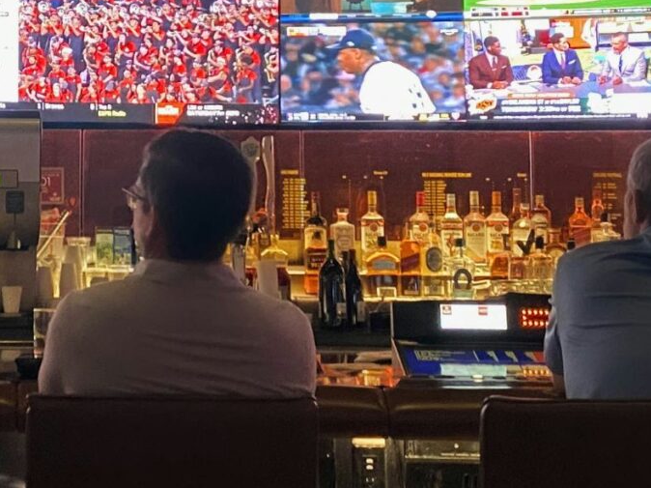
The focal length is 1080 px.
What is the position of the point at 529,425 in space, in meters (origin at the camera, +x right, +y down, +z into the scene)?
(0.26, 0.23, 1.34)

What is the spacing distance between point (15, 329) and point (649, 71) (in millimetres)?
2481

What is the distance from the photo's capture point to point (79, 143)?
4.32 m

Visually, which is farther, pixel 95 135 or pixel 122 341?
pixel 95 135

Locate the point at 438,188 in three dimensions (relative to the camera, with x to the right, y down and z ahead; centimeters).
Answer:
(45, -22, 428)

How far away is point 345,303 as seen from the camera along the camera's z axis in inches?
138

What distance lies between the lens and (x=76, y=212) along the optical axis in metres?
4.33

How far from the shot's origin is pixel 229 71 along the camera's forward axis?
414 cm

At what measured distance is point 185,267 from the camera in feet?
5.17

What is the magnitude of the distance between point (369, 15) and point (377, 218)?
0.78 meters

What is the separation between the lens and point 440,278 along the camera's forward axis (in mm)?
3994

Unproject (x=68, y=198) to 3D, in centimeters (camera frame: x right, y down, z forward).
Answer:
(-103, -18, 433)

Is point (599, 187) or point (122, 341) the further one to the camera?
point (599, 187)

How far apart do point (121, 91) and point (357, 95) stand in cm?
91

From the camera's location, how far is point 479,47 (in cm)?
410

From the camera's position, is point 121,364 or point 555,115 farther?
point 555,115

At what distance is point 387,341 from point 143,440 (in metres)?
1.98

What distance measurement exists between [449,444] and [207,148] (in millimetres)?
976

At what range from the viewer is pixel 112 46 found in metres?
4.14

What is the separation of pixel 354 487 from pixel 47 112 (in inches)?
94.2

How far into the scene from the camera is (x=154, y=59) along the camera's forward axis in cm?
413
